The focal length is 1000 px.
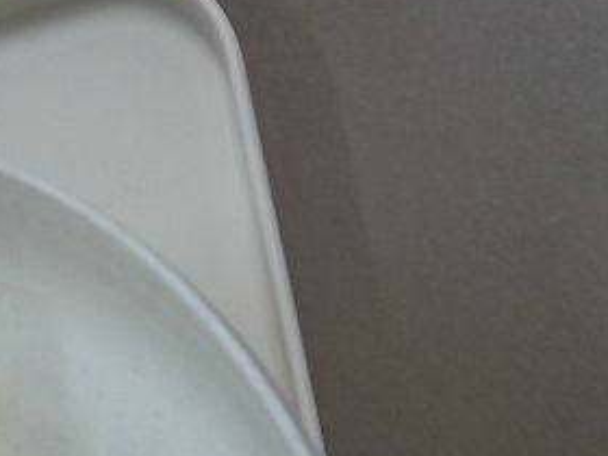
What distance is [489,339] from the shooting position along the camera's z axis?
0.219 meters

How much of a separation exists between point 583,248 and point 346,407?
62mm

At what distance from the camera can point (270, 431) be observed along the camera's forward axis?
181 millimetres

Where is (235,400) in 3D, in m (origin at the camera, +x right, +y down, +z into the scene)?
(-0.013, 0.032, 0.187)

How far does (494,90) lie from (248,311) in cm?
7.5

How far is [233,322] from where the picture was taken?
23.0 cm

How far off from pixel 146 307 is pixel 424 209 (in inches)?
2.68

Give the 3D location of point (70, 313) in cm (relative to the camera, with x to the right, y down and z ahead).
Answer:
(-4.7, 1.7, 20.2)

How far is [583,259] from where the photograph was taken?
0.216 metres

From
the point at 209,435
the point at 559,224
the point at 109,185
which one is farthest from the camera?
the point at 109,185

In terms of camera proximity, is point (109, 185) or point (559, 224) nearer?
point (559, 224)

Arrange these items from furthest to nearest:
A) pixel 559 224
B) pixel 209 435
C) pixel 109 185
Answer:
pixel 109 185 > pixel 559 224 > pixel 209 435

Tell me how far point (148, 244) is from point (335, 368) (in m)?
0.053

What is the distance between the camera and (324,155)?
0.231 meters

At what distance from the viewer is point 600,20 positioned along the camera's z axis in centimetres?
22.0

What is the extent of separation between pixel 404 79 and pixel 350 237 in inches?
1.51

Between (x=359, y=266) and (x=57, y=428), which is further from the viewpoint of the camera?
(x=359, y=266)

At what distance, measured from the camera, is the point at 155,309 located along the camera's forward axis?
0.633 feet

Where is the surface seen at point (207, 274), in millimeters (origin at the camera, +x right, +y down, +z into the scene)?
(-22, 11, 233)

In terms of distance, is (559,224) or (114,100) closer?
(559,224)

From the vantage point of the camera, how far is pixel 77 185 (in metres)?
0.243

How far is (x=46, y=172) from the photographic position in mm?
245
